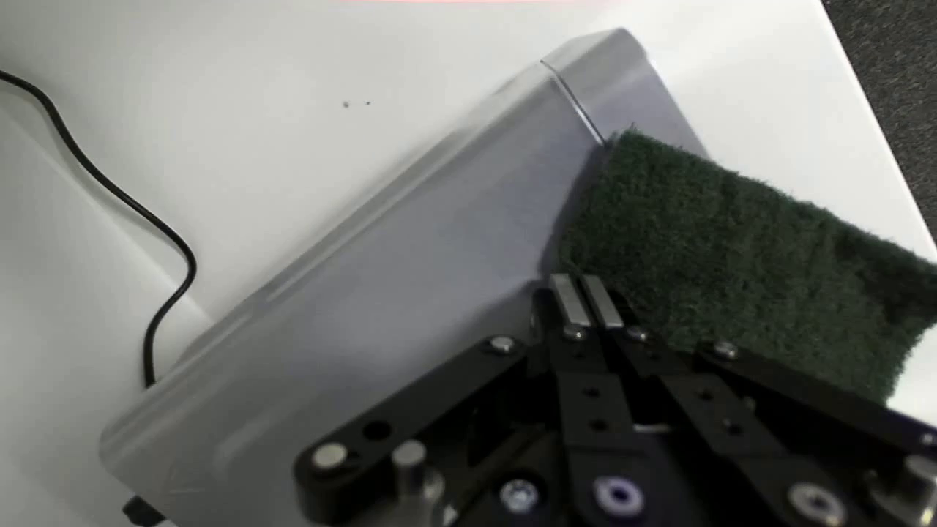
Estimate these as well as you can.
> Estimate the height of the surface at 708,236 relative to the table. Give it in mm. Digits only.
258
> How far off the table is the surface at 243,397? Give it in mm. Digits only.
254
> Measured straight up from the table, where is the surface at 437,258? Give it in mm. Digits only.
254
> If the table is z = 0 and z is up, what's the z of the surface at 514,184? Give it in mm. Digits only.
254
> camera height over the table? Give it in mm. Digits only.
411
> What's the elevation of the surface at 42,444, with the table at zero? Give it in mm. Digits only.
179
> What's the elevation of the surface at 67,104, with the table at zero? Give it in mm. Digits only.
0
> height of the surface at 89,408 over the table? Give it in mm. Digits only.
139
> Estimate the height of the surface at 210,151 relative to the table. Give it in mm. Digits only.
0
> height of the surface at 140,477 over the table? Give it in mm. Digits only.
255
